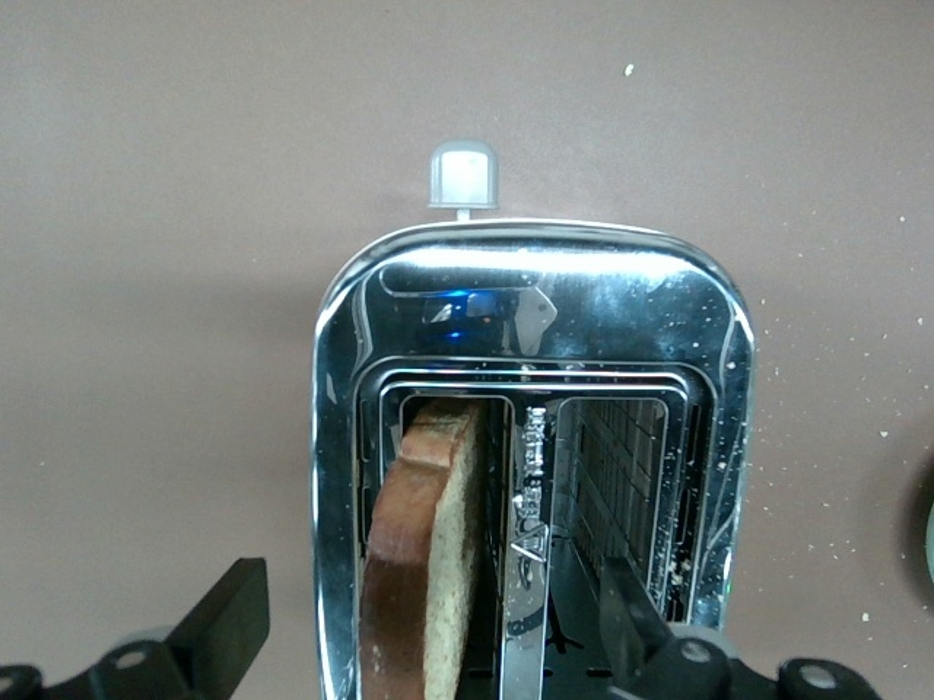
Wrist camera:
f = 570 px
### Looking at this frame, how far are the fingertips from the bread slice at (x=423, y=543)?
1.7 centimeters.

